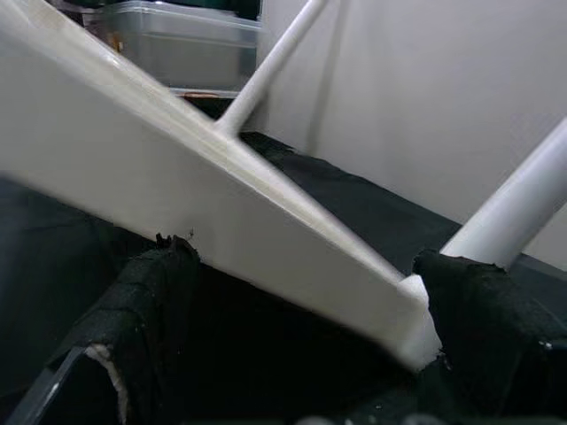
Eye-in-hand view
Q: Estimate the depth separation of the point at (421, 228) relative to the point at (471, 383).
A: About 44.7 cm further away.
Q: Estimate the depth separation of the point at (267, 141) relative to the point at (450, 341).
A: About 77.1 cm further away.
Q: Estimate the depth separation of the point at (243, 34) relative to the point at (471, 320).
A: About 64.8 cm further away.
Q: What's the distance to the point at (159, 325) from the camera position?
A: 7.3 cm or so.
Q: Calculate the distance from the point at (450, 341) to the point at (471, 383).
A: About 1.2 cm, straight-line.
